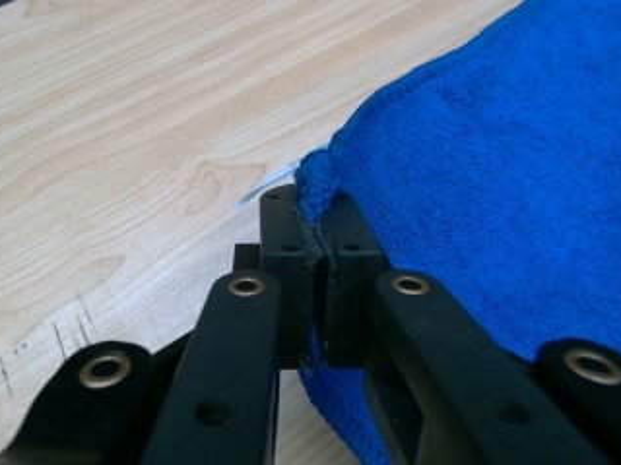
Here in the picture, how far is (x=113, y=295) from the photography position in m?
0.147

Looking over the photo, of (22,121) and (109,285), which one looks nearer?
(109,285)

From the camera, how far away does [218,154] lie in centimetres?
17.6

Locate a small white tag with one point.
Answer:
(266,183)

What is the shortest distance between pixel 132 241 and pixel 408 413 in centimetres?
12.3

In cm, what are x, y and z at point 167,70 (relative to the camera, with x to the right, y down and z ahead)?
(-6.9, -7.9, 19.9)

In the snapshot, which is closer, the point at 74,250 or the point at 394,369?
the point at 394,369

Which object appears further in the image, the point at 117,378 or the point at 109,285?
the point at 109,285

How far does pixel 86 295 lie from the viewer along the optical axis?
0.147 meters

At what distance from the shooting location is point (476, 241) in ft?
0.492

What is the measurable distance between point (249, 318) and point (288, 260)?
0.067 ft

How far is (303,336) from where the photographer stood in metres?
0.089

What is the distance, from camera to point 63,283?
0.149 meters

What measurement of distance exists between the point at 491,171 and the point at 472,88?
1.47 inches

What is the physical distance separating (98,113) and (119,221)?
0.062 meters

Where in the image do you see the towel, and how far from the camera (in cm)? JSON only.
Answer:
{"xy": [532, 183], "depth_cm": 16.7}

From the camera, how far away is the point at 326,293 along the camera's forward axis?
0.298 ft

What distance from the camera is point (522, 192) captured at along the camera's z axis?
0.164 meters

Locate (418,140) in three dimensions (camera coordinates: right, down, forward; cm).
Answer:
(4.1, -3.6, 16.7)
